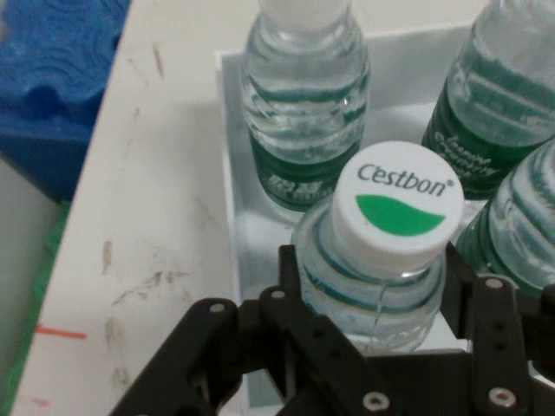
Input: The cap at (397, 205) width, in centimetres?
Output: 3.5 cm.
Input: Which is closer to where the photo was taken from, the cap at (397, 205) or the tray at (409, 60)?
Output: The cap.
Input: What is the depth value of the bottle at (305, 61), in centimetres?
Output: 19.2 cm.
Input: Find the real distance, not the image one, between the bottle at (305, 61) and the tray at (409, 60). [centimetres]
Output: 14.3 cm.
